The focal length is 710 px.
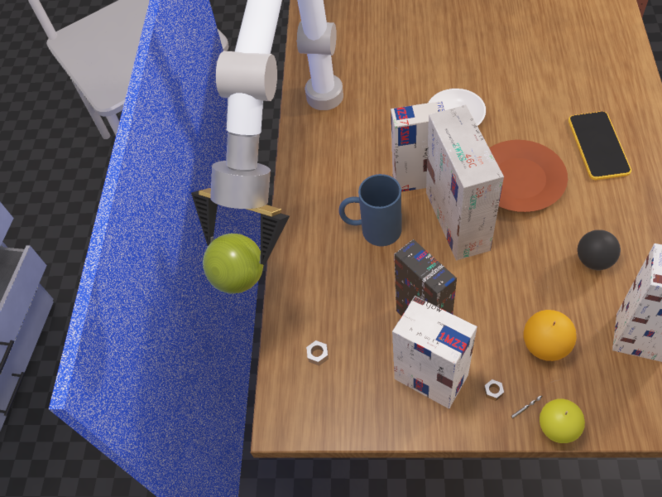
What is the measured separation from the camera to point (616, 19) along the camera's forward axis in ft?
4.915

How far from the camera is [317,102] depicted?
1.415m

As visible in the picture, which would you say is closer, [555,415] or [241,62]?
[241,62]

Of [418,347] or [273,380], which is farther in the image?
[273,380]

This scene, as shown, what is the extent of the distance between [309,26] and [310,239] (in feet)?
1.250

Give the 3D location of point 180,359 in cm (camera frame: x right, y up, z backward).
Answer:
(-29.4, -21.8, -139.1)

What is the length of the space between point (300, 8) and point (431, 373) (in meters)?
0.669

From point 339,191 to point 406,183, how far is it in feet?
0.414

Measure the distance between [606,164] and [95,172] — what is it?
178.6cm

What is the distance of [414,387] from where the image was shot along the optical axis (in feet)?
3.584

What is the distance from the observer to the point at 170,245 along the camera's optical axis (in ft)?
4.427

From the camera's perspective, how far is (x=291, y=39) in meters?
1.558

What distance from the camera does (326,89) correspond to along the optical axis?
140.6 cm

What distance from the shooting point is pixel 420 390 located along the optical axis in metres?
1.089

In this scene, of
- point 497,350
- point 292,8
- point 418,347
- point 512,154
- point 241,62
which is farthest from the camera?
point 292,8

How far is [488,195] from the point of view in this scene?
3.551 ft

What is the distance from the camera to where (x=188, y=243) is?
146.2cm

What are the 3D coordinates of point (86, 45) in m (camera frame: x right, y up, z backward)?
(-0.740, 0.615, -2.151)

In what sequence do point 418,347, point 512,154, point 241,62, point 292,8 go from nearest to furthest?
1. point 241,62
2. point 418,347
3. point 512,154
4. point 292,8

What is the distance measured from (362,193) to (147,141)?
1.264 feet

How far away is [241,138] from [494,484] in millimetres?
1276

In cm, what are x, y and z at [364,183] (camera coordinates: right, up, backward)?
(5.6, 10.9, -118.9)
